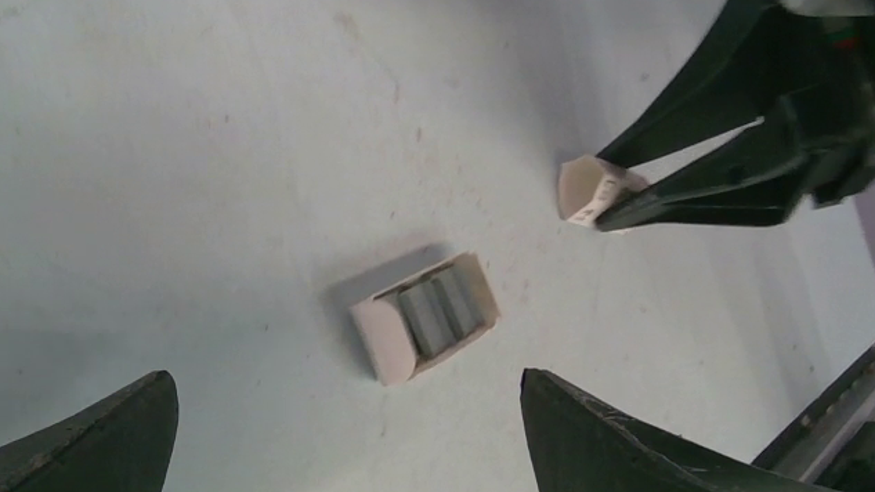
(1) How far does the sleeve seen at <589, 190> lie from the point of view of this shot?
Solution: 0.29 m
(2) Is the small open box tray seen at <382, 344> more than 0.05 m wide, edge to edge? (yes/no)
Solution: no
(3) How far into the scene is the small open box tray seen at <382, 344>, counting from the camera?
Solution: 0.20 m
